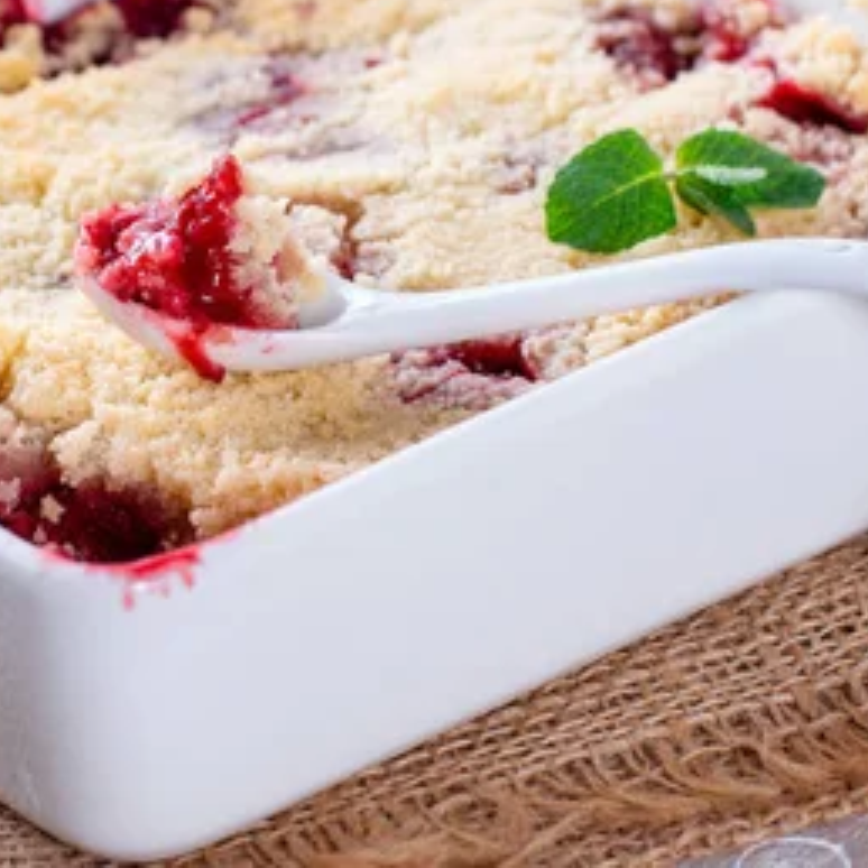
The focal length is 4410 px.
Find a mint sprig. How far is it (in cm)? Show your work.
Location: (651, 186)
Endpoints: (550, 203), (815, 169)
Size in the image = sqrt((815 - 550)**2 + (203 - 169)**2) = 267 px
Physical size ~ 4.4 cm
Depth = focal length * physical size / size in the image = 4410 * 4.4 / 267 = 72.7 cm
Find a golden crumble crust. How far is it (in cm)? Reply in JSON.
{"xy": [324, 139], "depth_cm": 78.2}
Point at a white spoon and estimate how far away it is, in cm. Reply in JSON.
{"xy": [556, 301], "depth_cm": 68.1}
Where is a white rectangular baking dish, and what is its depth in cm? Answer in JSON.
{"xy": [351, 553], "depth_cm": 63.9}
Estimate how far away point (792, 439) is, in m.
0.69
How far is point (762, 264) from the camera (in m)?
0.68
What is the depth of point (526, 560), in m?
0.67
